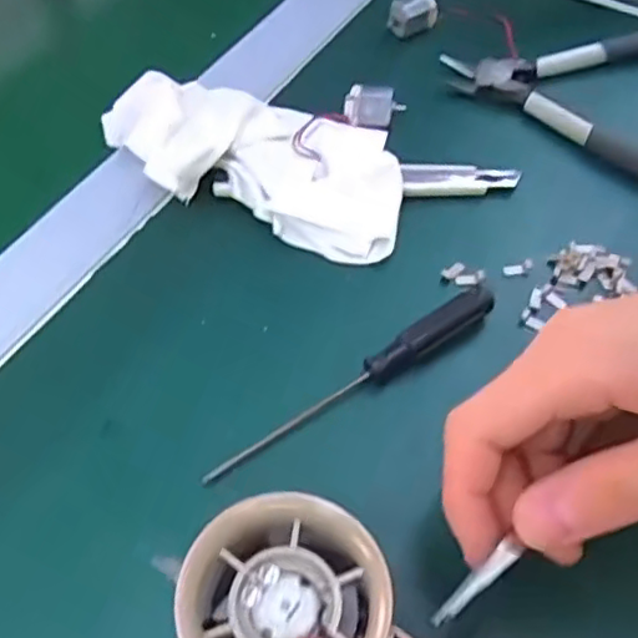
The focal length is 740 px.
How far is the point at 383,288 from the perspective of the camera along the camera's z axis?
12.92 inches

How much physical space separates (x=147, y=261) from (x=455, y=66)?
0.193 metres

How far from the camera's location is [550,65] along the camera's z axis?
0.390 meters

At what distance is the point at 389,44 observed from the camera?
0.416 metres

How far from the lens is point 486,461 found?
21.5 centimetres

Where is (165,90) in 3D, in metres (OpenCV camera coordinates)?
(-0.076, -0.113, 0.366)

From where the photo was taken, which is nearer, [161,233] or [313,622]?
[313,622]

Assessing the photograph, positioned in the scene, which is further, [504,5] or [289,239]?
[504,5]

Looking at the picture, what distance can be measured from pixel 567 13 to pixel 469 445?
1.097ft

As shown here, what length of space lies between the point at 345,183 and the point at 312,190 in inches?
0.63

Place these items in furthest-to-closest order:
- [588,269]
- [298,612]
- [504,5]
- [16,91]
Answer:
[16,91], [504,5], [588,269], [298,612]

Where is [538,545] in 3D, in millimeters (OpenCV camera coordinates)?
(62, 64, 210)

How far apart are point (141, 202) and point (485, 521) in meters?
0.219

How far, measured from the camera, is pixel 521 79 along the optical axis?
15.07 inches

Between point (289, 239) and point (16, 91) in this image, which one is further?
point (16, 91)

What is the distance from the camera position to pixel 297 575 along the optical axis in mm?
213

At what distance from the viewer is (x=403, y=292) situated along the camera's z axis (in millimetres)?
328

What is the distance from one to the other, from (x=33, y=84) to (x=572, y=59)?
88.9cm

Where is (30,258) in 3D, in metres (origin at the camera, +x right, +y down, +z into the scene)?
(-0.130, -0.027, 0.331)

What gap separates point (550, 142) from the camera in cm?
37.0

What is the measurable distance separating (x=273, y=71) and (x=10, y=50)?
2.215 feet

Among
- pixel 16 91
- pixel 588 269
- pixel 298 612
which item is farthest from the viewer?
pixel 16 91

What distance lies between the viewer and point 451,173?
34.9cm
